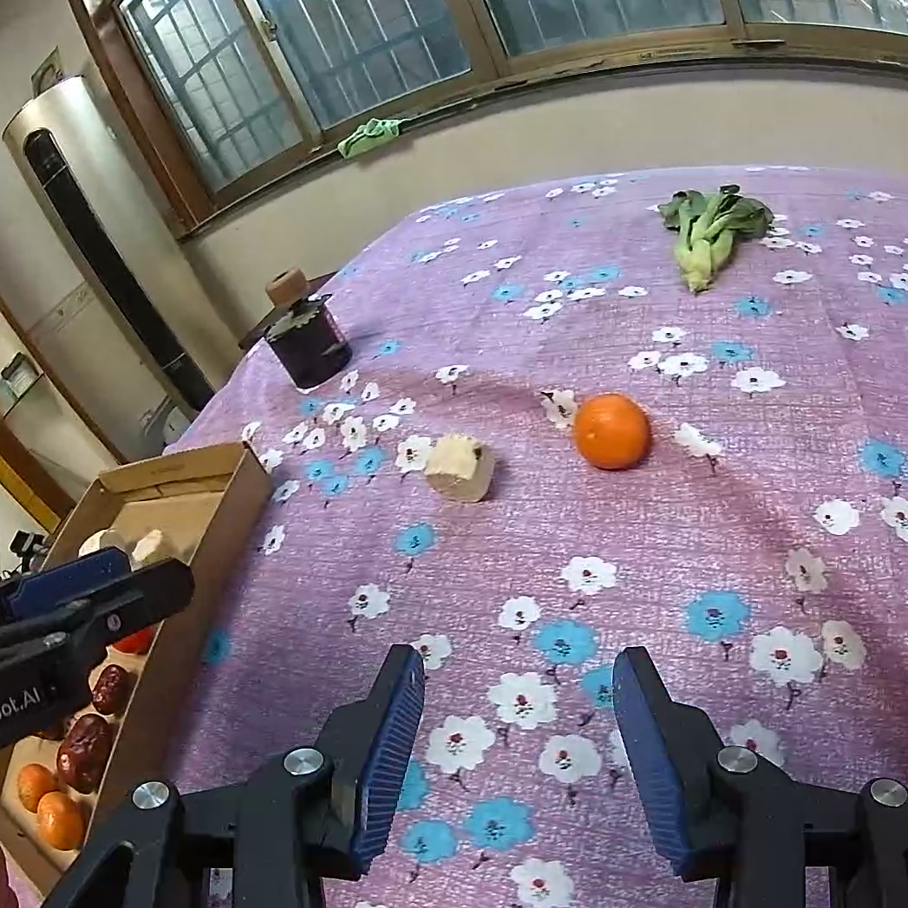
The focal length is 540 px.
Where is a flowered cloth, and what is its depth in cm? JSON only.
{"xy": [901, 532], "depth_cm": 17.3}
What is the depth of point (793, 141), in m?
0.82
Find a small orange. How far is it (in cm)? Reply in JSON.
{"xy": [608, 427], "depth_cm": 22.4}
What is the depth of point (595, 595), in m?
0.20
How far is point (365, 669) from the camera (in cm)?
21.5
